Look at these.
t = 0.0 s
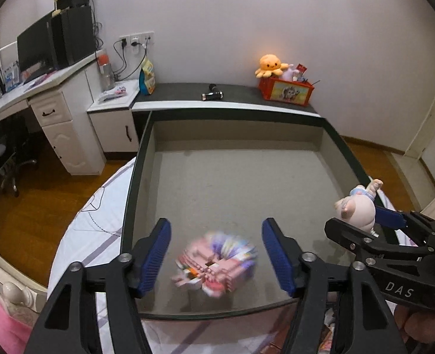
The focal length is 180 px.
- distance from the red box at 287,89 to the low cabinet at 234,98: 351 mm.
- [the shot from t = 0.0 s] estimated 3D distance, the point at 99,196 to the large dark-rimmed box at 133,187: 89 mm.
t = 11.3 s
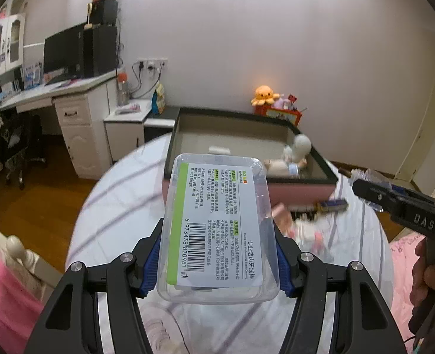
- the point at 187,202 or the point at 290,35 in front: The point at 187,202.
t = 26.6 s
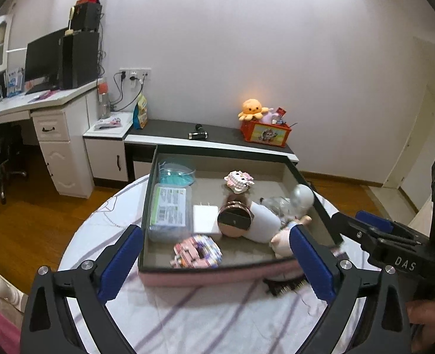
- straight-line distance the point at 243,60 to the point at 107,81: 1019 mm.
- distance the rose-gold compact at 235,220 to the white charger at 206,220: 44 mm.
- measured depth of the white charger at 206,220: 253 mm.
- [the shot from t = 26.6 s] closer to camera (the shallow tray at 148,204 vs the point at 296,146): The shallow tray at 148,204.
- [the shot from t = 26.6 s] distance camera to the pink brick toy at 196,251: 209 mm.
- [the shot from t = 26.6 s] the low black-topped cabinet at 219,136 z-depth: 1240 mm.
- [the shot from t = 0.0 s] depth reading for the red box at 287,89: 995 mm.
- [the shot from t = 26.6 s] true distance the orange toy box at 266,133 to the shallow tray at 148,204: 1152 mm.
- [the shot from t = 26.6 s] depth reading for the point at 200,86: 1194 mm.
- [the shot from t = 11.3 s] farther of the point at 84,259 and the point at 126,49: The point at 126,49.
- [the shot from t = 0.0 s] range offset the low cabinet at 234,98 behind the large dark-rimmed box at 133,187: 871 mm.
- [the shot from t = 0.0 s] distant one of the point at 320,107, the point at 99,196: The point at 320,107.
